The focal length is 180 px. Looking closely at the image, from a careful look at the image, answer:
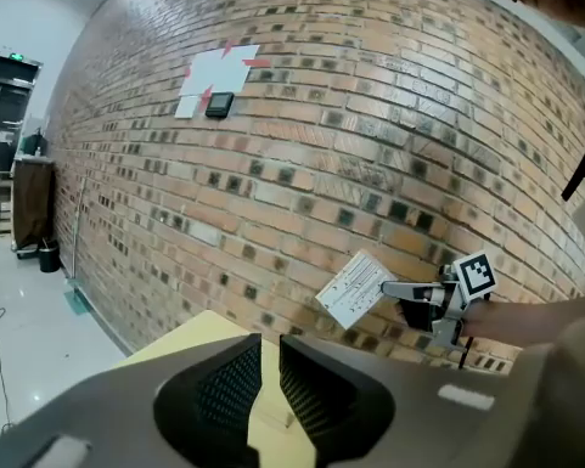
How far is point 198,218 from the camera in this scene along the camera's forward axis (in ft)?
1.820

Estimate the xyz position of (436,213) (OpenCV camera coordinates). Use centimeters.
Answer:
(36.7, -5.7, 41.7)

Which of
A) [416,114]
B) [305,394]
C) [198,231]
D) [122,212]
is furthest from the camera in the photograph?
[122,212]

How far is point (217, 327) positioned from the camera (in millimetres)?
495

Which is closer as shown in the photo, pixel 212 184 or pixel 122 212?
pixel 212 184

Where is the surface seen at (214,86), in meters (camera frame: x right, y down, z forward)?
(-0.253, -0.524, 0.516)

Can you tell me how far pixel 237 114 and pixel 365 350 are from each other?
2.658ft

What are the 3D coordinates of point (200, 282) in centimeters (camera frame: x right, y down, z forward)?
(-31.9, 16.8, 57.0)

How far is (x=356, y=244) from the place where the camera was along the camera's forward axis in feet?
1.517

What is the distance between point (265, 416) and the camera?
275mm

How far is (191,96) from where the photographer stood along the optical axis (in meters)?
0.535

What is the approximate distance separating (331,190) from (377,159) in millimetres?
142

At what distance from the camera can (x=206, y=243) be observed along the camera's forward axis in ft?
1.818

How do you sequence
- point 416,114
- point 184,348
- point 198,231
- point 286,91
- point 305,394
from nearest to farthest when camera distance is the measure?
point 305,394
point 184,348
point 416,114
point 286,91
point 198,231

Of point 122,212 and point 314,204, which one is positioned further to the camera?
point 122,212

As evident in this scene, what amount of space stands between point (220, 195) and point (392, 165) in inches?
19.09

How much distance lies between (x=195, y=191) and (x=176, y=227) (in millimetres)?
153

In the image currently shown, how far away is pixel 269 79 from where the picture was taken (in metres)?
0.479

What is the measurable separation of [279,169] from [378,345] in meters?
0.575

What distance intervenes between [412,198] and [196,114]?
0.722 m

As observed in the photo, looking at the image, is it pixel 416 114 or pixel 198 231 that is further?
pixel 198 231

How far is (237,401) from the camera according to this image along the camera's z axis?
6.9 centimetres

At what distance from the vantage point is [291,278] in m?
0.502
